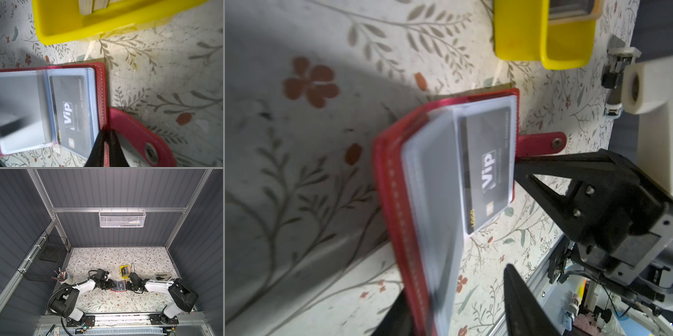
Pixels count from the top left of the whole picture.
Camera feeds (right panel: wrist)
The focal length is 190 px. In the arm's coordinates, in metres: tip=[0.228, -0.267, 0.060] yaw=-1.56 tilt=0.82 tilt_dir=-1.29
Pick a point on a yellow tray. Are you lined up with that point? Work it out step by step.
Yellow tray: pixel (521, 38)
Spot straight below the gripper: (418, 238)
Gap right in the image ≈ 0.061 m
Gap up in the image ≈ 0.113 m
Image right, in the arm's axes = (cos(yaw), sin(yaw)) = (cos(-1.56), sin(-1.56)) = (0.011, -1.000)
Image up, in the arm's axes = (-sin(yaw), cos(yaw)) = (1.000, 0.011)
Move = gap right × image right + gap up × image up = 0.061 × (0.011, -1.000) + 0.113 × (1.000, 0.011) = (0.114, -0.060) m
New position = tip + move = (0.228, -0.267) + (0.114, -0.060) = (0.342, -0.327) m
Length of the move = √(0.114² + (-0.060)²) = 0.129 m
Lined up (within 0.02 m)? 0.129 ≥ 0.02, so no
